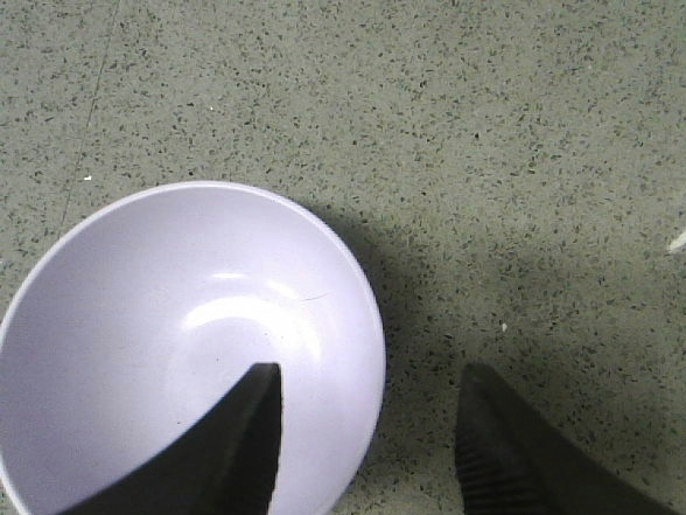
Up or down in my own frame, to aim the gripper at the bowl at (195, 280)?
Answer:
Down.
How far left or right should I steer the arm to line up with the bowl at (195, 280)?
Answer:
7.4 cm left.
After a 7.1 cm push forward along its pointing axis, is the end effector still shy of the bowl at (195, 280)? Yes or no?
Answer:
Yes.
